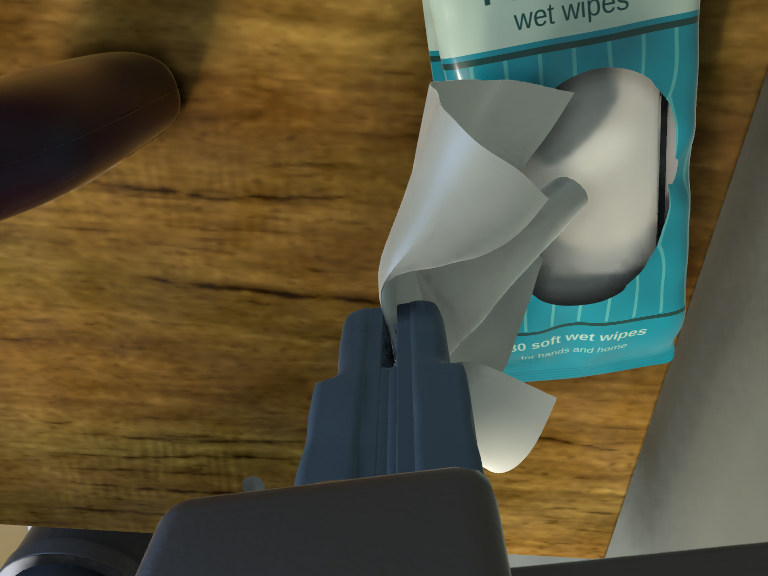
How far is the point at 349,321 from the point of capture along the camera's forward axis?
0.480 ft

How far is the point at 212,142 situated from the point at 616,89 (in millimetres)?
166

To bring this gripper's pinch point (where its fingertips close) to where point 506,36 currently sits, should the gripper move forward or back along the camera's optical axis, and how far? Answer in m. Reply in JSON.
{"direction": "forward", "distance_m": 0.044}

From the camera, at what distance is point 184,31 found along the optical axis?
240 millimetres

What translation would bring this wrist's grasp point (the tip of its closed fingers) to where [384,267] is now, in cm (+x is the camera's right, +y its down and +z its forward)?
(-0.4, -2.1, -1.8)

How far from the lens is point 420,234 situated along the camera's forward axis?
13.6 centimetres

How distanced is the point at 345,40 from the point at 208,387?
190 mm

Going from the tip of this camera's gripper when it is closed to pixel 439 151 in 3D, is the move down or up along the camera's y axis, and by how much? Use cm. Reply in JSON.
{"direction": "up", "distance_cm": 4.8}

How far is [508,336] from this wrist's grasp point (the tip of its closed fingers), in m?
0.085

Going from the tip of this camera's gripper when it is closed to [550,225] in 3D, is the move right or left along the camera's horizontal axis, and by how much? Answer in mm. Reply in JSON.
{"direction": "right", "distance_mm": 53}

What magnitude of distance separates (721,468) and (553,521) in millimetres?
102

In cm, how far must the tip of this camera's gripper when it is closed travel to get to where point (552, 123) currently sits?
11.0

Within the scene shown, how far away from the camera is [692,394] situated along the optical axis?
337 millimetres

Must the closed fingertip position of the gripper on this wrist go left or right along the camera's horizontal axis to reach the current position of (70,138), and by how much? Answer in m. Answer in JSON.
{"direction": "left", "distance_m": 0.092}

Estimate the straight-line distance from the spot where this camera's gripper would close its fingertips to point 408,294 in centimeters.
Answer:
1.5

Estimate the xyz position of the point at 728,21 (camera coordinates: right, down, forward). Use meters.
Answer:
(0.134, -0.104, 0.234)

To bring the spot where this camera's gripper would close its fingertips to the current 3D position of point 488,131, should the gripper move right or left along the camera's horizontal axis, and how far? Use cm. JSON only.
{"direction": "right", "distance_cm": 3.1}

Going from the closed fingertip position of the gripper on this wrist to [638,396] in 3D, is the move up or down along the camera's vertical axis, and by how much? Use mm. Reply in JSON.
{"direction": "down", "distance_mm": 41}

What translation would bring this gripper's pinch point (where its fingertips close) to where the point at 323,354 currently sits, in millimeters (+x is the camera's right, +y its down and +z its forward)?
(-35, 18, 153)

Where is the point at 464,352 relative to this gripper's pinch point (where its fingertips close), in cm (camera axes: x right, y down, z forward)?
(2.4, 0.6, 5.3)
